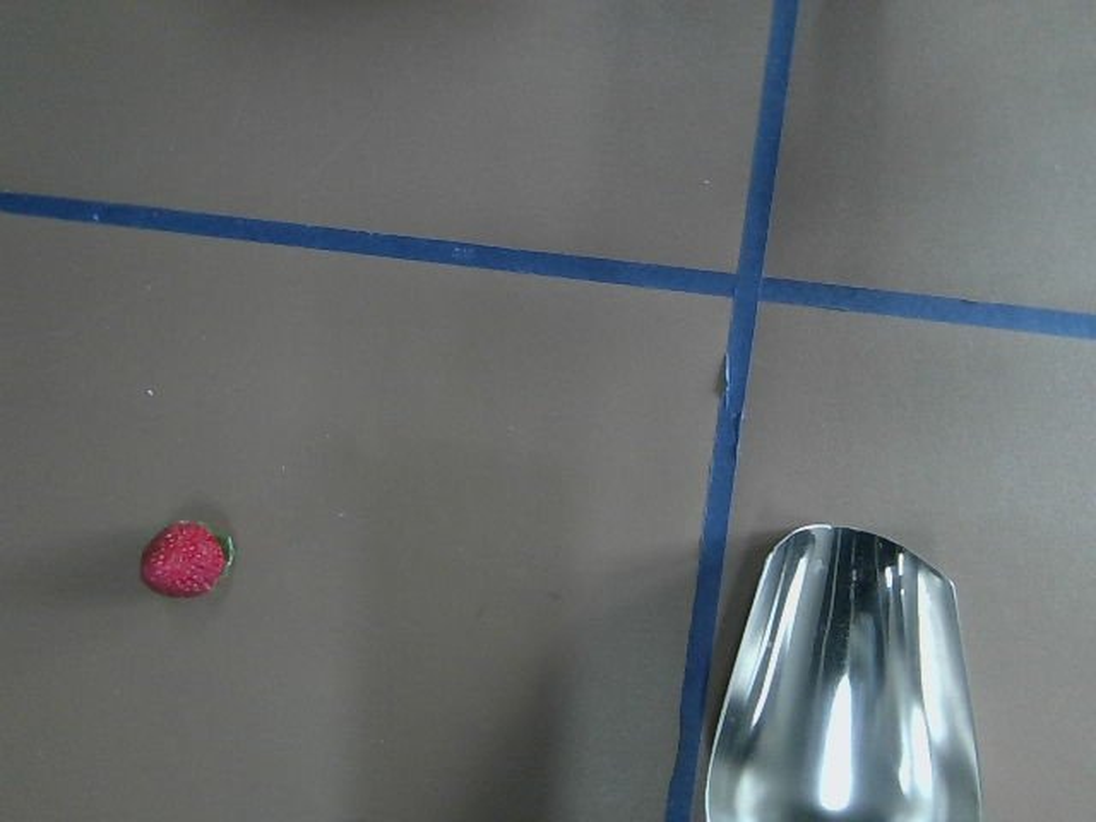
If a printer prints this photo starting from its bottom edge, which of the metal scoop @ <846, 723> or the strawberry @ <184, 560> gets printed first?
The metal scoop.

When the strawberry @ <184, 560> is pulled away from the metal scoop @ <846, 723>, which side of the strawberry @ <184, 560> goes last, left or right?
Right.

Which object has less sideways clearance from the picture's right border, the strawberry @ <184, 560> or the metal scoop @ <846, 723>?
The metal scoop.

